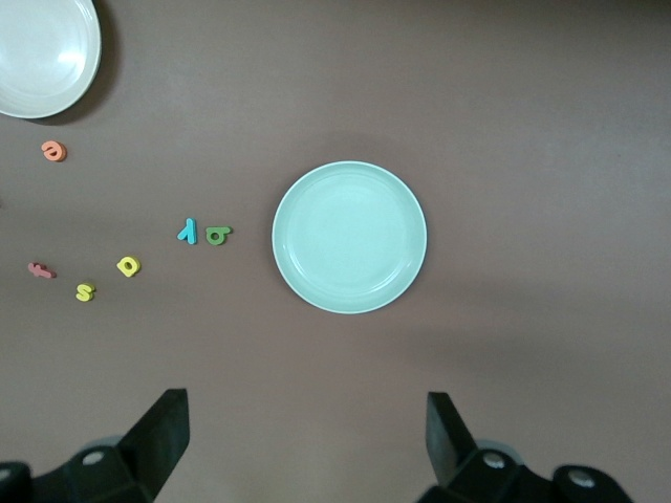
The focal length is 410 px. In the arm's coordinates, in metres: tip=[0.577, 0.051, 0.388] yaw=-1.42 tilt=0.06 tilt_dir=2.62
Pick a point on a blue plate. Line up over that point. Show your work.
Blue plate: pixel (348, 225)
Going straight down, the gripper lands at: (337, 251)
Error right in the picture ~ 0.015 m
Error up in the picture ~ 0.034 m
Picture right, in the arm's axes = (cos(yaw), sin(yaw)) = (cos(-1.42), sin(-1.42)) = (0.150, -0.989)
Picture up, in the arm's axes = (-sin(yaw), cos(yaw)) = (0.989, 0.150)
Move = error right * picture right + error up * picture up = 0.015 * (0.150, -0.989) + 0.034 * (0.989, 0.150) = (0.036, -0.010) m
Goal = tip + move = (0.577, 0.051) + (0.036, -0.010) = (0.613, 0.041) m
Length of the move = sqrt(0.036**2 + (-0.010)**2) = 0.037 m
Lined up before the move (within 0.02 m)? 0.037 >= 0.02, so no
